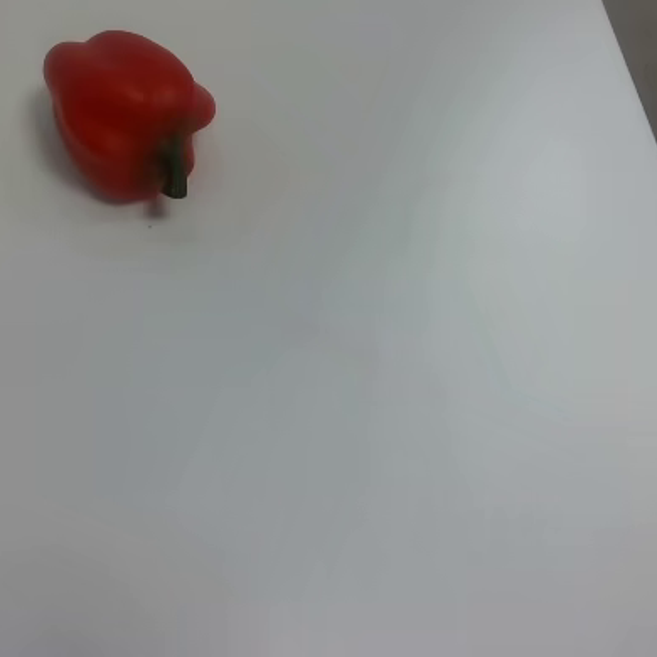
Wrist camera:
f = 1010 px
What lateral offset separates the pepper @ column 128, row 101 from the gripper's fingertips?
My estimate is 3.6 inches left.
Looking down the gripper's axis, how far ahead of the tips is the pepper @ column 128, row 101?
11.5 inches from the fingertips.
